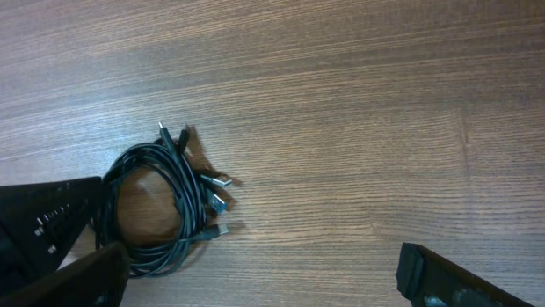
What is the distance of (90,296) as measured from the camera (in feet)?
0.25

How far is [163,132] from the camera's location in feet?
0.85

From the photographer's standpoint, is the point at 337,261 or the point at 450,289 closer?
the point at 450,289

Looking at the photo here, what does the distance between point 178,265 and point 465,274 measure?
232 millimetres

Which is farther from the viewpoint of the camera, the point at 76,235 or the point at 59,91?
the point at 59,91

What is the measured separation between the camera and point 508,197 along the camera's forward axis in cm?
21.8

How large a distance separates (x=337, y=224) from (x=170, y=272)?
0.15 metres

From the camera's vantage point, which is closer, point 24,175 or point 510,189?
point 510,189

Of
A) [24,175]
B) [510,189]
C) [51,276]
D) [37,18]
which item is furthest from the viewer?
[37,18]

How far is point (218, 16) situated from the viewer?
0.28 m

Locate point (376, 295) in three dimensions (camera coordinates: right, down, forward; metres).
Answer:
(0.082, 0.111, 0.224)

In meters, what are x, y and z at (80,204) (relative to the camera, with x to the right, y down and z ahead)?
(-0.161, 0.043, 0.235)

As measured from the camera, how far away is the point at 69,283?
0.218 ft

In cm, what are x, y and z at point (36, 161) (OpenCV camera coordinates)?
(-25.1, 0.8, 29.6)

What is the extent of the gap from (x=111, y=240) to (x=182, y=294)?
84 millimetres

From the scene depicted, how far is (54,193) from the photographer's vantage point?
21.5 centimetres

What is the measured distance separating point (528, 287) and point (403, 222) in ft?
0.30

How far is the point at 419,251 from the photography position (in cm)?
8.8

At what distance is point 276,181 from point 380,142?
9.3cm

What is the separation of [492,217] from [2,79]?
1.664ft

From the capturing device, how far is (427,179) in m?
0.23

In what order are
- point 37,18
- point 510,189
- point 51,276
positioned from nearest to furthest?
point 51,276, point 510,189, point 37,18

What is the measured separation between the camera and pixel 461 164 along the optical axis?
0.744ft
